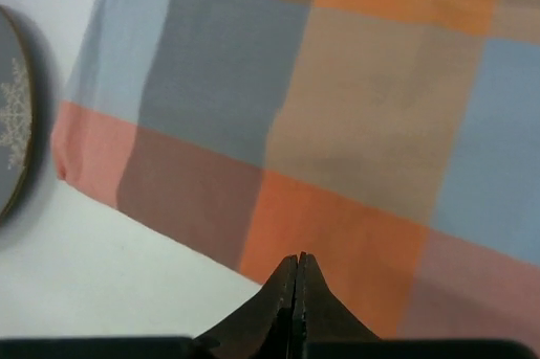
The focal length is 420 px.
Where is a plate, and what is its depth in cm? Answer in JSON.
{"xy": [3, 74], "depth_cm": 32.5}
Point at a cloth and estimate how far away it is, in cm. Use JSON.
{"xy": [425, 124], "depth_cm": 21.3}
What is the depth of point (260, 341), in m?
0.075
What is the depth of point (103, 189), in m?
0.299
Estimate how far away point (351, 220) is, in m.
0.233
